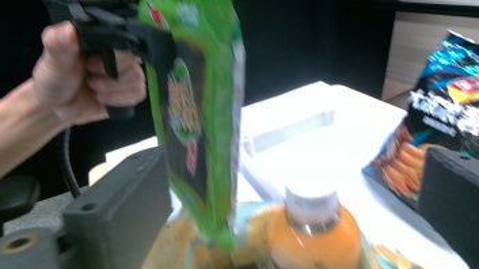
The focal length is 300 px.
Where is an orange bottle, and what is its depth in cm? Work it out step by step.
Pixel: (314, 232)
Edges: (270, 243), (360, 243)
Span in pixels = 360 − 270 = 90 px
True span ≈ 5.5 cm
Depth = focal length × true span / span in pixels = 300 × 5.5 / 90 = 18.3 cm
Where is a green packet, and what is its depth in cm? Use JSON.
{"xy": [202, 87], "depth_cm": 14.9}
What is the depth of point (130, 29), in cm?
17.9
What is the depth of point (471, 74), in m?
0.32
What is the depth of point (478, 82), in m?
0.30
